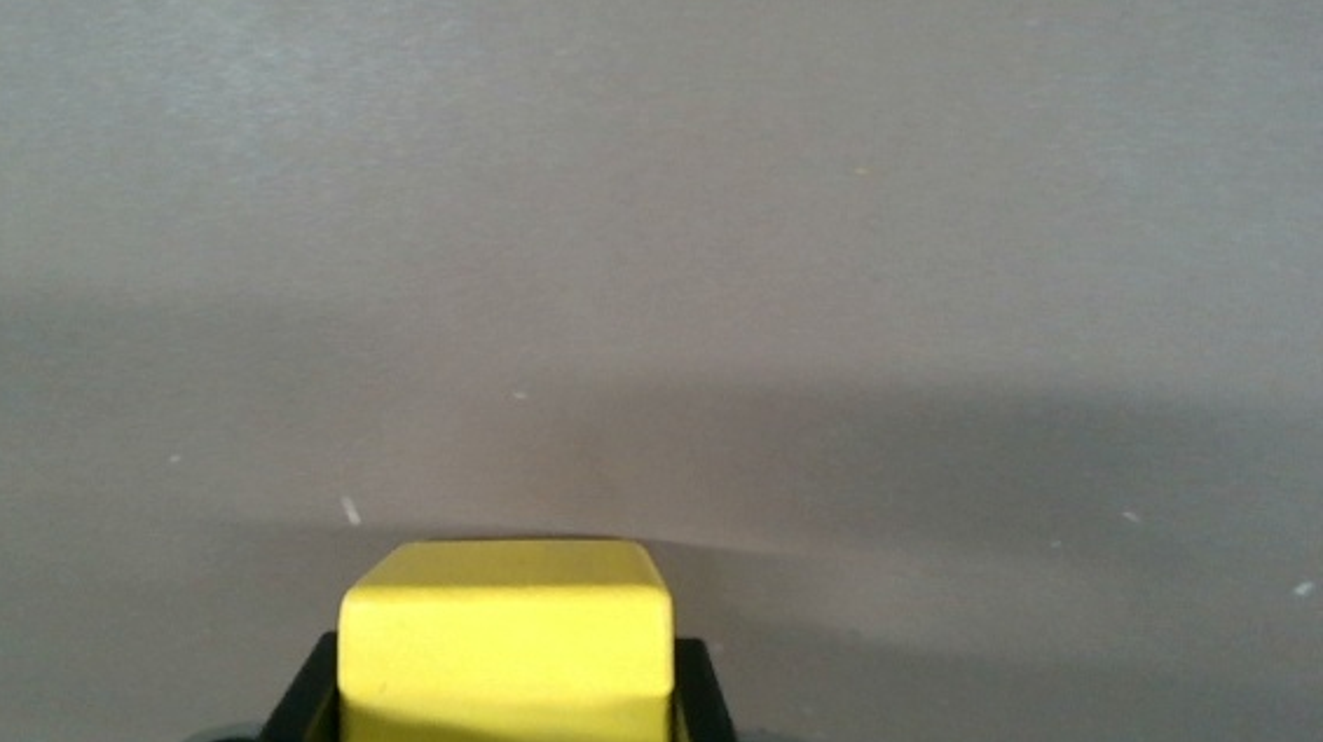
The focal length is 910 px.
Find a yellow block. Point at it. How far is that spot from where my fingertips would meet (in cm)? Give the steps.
Where the fingertips would meet: at (520, 686), depth ≈ 16.4 cm
Yellow block: at (504, 663), depth ≈ 13.5 cm
Forward = object depth - fingertip depth = 13.5 - 16.4 = -2.9 cm
Right of the fingertips ≈ 0.0 cm
Down from the fingertips ≈ -1.4 cm
Total distance = sqrt(forward^2 + right^2 + down^2) = sqrt((-2.9)^2 + 0.0^2 + (-1.4)^2) = 3.2 cm
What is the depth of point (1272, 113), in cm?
16.3
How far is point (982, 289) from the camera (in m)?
0.17
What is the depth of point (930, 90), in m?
0.17
